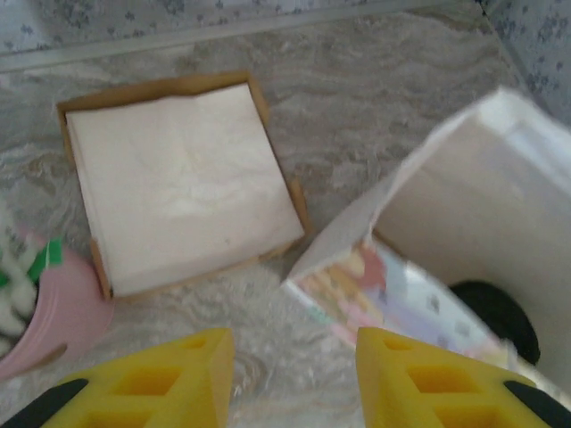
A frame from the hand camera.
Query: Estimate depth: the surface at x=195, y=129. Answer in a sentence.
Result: I'd say 39.4 centimeters.
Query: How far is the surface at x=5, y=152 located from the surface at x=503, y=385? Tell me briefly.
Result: ~48.2 centimeters
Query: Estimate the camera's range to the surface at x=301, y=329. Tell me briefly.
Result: 38.6 centimeters.
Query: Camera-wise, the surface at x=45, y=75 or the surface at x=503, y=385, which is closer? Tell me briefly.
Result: Looks like the surface at x=503, y=385.
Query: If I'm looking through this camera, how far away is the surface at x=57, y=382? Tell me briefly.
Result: Close to 33.0 centimeters.
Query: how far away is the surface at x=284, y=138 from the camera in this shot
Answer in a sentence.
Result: I'd estimate 44.7 centimeters.
